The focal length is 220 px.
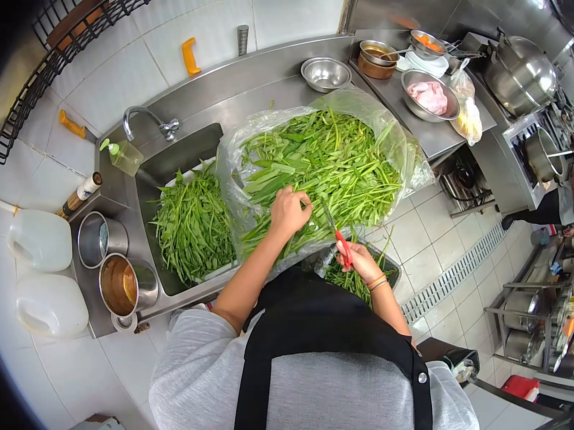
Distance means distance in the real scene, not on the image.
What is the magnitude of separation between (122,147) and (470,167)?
209.1 cm

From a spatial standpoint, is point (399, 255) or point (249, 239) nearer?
point (249, 239)

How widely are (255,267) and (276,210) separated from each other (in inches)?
5.12

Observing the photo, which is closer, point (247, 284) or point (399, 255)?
point (247, 284)

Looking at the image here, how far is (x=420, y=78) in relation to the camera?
1.788 ft

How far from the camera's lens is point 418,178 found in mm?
558

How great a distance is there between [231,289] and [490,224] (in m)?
2.149

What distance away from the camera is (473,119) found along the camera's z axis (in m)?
0.510

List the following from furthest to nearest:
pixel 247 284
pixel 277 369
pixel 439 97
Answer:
pixel 439 97 > pixel 247 284 > pixel 277 369

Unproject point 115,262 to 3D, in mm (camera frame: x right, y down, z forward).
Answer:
(-526, 141, 508)

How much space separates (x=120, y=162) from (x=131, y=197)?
0.129 m

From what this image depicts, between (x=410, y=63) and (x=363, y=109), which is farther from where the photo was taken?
(x=410, y=63)

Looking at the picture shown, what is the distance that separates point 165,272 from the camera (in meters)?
0.612

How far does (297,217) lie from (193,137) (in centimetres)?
50.9

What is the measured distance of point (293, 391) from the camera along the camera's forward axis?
158 mm

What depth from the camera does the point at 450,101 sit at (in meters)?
0.535

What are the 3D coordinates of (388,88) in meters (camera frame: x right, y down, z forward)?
(0.384, -0.499, 0.692)

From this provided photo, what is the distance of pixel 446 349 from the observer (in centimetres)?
89.0

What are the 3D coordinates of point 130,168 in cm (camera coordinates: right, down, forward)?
(-53.5, -15.5, 59.8)

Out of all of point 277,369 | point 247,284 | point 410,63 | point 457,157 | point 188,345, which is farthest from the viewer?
point 457,157

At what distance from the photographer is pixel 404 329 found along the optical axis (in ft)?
1.172

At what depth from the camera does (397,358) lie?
0.209 m

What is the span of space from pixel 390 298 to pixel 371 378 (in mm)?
240
